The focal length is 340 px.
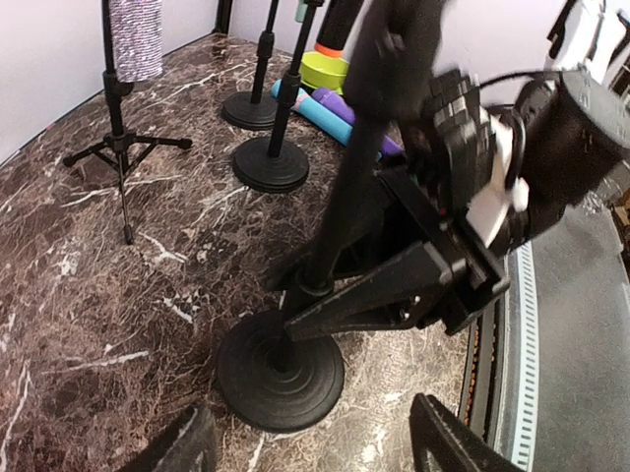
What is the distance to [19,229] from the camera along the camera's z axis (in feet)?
1.036

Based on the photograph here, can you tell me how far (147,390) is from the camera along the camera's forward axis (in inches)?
10.31

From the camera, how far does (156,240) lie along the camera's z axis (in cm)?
35.9

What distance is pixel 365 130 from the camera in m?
0.093

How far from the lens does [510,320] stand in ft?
1.308

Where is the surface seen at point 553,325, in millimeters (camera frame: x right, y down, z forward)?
(378, 136, 411)

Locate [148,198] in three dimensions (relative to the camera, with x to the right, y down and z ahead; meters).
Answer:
(-0.200, -0.049, 0.393)

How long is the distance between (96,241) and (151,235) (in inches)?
2.64

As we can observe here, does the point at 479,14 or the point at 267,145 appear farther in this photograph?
the point at 479,14

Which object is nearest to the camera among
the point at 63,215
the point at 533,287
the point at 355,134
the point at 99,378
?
the point at 355,134

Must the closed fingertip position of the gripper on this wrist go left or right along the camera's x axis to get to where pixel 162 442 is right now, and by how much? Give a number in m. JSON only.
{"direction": "left", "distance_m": 0.037}

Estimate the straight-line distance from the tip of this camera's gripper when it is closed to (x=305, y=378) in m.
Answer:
0.187

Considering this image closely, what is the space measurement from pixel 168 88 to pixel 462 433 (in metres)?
0.659

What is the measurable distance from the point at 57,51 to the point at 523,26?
936 millimetres

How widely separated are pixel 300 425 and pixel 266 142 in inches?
14.93

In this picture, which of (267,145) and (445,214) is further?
(267,145)

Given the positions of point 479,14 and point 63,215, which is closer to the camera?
point 63,215

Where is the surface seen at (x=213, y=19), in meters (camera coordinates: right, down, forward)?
(-0.257, -0.599, 0.771)

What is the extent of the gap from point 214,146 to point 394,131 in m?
0.317

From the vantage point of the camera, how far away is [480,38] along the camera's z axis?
62.5cm

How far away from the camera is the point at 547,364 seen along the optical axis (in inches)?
14.42

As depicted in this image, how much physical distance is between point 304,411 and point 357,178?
214 mm

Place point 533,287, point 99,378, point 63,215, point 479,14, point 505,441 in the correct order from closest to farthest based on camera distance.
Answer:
point 99,378, point 505,441, point 63,215, point 533,287, point 479,14

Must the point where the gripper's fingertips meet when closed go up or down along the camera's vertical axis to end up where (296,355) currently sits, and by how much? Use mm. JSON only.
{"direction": "down", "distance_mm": 47}

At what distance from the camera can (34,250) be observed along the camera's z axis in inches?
12.12

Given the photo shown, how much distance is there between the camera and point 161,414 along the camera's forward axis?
253mm

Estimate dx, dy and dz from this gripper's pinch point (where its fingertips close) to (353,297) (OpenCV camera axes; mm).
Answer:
(19, -27, 59)
